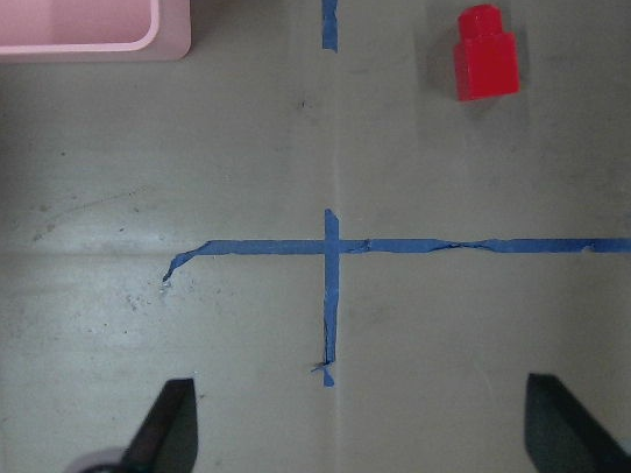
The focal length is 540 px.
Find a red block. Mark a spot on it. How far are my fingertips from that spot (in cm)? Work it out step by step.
Where the fingertips would meet: pixel (357, 388), depth ≈ 16.0 cm
Red block: pixel (486, 54), depth ≈ 32.9 cm
Forward = object depth - fingertip depth = 32.9 - 16.0 = 16.9 cm
Right of the fingertips ≈ 9.0 cm
Down from the fingertips ≈ -14.2 cm
Straight-line distance = √(forward² + right² + down²) = √(16.9² + 9.0² + (-14.2)²) = 23.8 cm
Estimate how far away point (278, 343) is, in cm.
38.6
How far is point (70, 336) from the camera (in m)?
0.388
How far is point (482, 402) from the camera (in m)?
0.390
